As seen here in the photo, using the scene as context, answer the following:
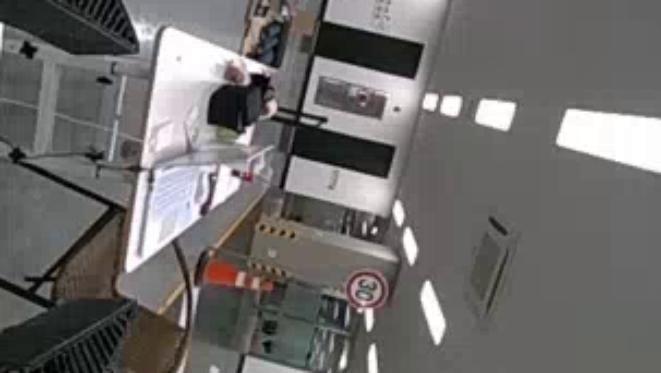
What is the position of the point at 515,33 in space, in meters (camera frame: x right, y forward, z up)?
(1.958, 5.055, 1.624)

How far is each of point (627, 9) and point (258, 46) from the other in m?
3.213

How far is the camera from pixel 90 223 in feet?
7.738

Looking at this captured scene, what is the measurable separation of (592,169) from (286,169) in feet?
23.471

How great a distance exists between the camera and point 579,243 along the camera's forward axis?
9.826ft

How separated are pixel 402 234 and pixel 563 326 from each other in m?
5.372

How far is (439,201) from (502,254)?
2473 millimetres

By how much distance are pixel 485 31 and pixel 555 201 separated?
3.627 meters

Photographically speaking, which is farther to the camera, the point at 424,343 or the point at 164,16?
the point at 424,343

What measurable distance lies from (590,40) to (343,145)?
640.3 cm

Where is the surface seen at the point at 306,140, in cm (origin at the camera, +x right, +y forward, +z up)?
(-50.0, 962.8, 94.0)

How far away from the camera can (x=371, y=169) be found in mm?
9717

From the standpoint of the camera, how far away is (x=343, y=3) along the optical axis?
30.132 feet

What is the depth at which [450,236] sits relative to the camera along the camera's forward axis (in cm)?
560.5

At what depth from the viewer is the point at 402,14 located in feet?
30.339

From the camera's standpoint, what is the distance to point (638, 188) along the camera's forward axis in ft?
8.445

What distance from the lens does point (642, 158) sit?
2590 millimetres

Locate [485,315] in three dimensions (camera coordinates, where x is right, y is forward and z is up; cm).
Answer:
(131.5, 411.5, -109.8)

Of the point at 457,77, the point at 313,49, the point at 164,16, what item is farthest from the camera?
the point at 313,49

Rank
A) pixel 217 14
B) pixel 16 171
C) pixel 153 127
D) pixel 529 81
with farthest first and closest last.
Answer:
pixel 529 81, pixel 217 14, pixel 16 171, pixel 153 127

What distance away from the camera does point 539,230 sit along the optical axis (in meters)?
3.531

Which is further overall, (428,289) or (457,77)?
(457,77)

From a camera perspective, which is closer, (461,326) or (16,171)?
(16,171)
